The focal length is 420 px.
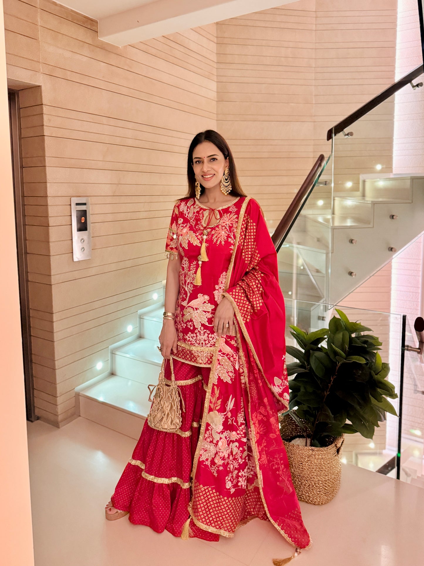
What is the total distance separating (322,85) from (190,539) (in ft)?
14.7

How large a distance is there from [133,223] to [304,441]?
202 cm

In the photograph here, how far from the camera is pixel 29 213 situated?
267cm

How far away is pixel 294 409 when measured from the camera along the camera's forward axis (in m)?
2.37

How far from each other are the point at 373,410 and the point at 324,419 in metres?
0.23

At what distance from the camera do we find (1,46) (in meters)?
0.94

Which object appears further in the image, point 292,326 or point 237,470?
point 292,326

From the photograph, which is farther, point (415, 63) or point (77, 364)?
point (415, 63)

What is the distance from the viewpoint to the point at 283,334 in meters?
1.83

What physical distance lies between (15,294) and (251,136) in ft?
13.2

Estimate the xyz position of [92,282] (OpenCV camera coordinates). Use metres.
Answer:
(-0.83, -0.01, 2.95)

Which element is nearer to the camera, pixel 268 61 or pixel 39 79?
pixel 39 79

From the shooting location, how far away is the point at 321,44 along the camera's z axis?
4.58 meters

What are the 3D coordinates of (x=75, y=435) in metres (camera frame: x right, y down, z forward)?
(-0.87, 0.97, 2.70)

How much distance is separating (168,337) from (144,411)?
0.96 meters

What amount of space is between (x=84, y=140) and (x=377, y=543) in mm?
2748

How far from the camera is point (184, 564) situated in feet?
5.52

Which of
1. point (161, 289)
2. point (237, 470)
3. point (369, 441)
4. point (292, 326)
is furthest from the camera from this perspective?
point (161, 289)

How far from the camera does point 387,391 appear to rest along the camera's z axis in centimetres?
196

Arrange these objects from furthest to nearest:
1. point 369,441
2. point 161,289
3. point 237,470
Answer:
point 161,289, point 369,441, point 237,470

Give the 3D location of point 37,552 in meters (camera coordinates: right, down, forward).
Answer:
(-0.72, 1.12, 1.75)

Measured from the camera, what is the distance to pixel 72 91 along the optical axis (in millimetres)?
2648

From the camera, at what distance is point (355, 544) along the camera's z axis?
1803 mm
